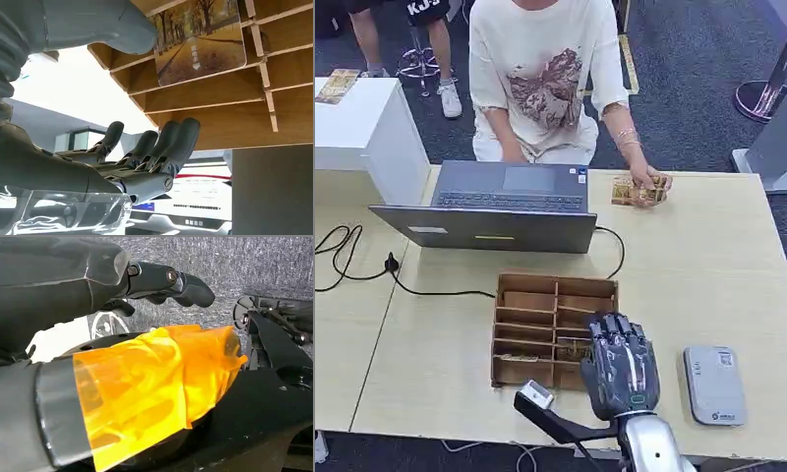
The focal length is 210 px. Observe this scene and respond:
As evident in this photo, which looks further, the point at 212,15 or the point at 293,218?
the point at 293,218

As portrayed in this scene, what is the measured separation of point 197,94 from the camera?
181mm

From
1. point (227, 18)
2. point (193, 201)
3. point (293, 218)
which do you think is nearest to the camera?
point (227, 18)

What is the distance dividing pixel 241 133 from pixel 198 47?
104 millimetres

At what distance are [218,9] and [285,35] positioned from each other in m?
0.043

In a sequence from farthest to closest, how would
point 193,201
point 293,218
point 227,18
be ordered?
point 193,201 → point 293,218 → point 227,18

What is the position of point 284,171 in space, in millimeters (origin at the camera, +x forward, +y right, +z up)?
(239, 146, -61)

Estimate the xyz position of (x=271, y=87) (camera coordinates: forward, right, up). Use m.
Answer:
(0.147, 0.079, 0.021)

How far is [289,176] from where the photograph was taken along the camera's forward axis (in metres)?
0.235

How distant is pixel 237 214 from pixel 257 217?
21mm

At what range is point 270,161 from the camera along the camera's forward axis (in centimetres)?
25.3

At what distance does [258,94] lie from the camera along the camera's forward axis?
0.521 ft

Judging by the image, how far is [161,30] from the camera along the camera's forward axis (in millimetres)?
142

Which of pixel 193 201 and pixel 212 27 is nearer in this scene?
pixel 212 27

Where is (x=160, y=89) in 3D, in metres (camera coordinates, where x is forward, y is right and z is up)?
(0.199, 0.004, 0.026)

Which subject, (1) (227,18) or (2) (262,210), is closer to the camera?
(1) (227,18)

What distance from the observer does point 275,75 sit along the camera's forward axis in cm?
14.8

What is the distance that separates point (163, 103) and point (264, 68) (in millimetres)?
88

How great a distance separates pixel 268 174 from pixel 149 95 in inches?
6.66

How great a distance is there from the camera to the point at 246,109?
0.663ft

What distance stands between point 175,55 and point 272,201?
0.197 metres

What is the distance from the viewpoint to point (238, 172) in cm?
26.5

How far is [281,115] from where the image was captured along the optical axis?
185mm
